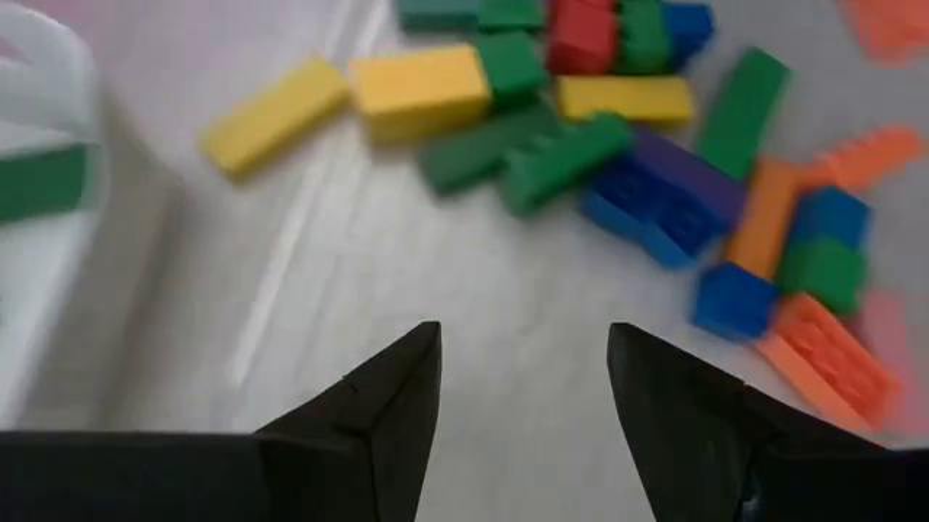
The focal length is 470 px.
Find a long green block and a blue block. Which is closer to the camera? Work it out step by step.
Long green block: pixel (741, 118), depth ≈ 26.7 cm
Blue block: pixel (736, 297), depth ≈ 23.4 cm
Comparison: 23.4 < 26.7
Answer: blue block
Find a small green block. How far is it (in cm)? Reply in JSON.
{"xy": [823, 268], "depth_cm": 23.5}
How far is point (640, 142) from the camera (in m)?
0.251
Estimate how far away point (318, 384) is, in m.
0.210
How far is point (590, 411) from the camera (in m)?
0.229
